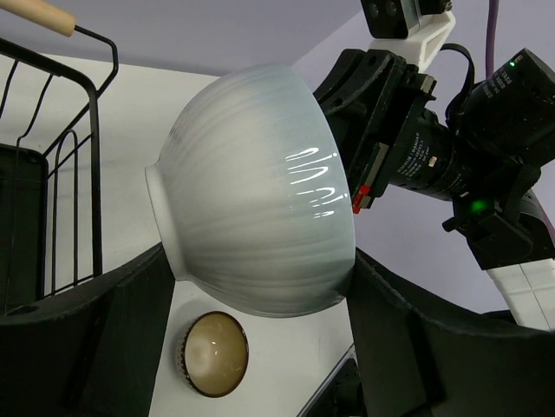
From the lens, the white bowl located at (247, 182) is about 107 millimetres away.
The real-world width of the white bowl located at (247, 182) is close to 69 millimetres.
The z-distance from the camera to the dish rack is 407 millimetres.
